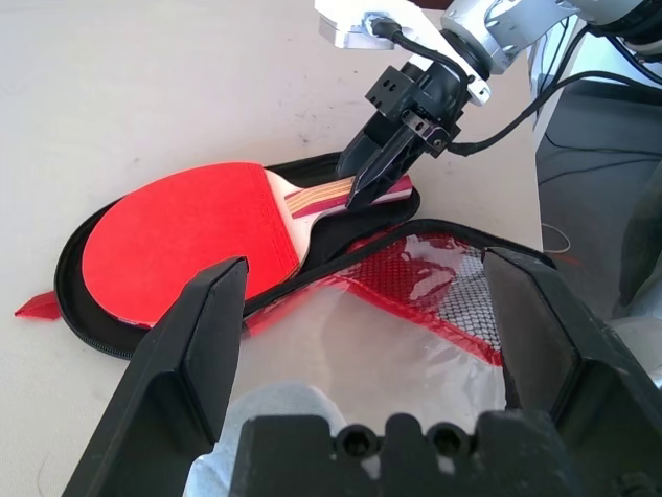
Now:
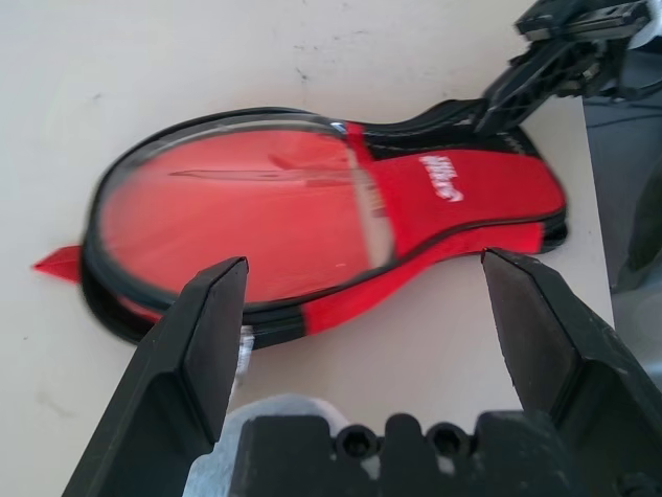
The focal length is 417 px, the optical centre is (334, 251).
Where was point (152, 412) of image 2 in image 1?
on the gripper
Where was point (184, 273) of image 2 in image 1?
hidden
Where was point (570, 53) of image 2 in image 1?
moved
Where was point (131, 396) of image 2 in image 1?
on the gripper
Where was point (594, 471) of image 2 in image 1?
on the gripper
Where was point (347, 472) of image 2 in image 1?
on the gripper
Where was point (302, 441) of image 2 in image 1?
on the gripper
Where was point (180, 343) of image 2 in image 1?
on the gripper
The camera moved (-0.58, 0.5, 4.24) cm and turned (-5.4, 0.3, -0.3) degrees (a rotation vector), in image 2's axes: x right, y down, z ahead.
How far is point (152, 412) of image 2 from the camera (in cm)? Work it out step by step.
Same point in image 1: it moves with the camera, so can't triangulate
Depth by eye ≈ 7.3 cm
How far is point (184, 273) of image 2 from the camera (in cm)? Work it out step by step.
Same point in image 1: hidden, so can't triangulate
Depth by eye ≈ 22.1 cm
